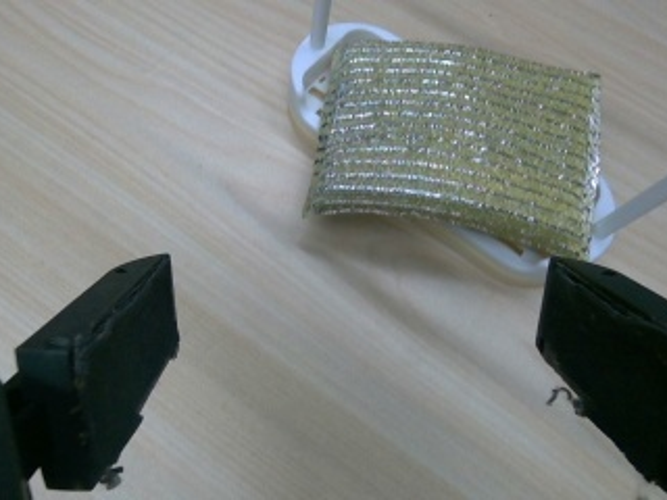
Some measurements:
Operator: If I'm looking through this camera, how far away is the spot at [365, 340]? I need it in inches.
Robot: Roughly 8 in
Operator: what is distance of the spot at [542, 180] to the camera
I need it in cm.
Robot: Roughly 18 cm
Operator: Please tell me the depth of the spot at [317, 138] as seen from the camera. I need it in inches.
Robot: Roughly 9 in
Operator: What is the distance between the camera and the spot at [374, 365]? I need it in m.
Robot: Roughly 0.19 m
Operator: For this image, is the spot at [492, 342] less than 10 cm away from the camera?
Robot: No
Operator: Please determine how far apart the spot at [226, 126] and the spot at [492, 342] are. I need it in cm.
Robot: Roughly 16 cm
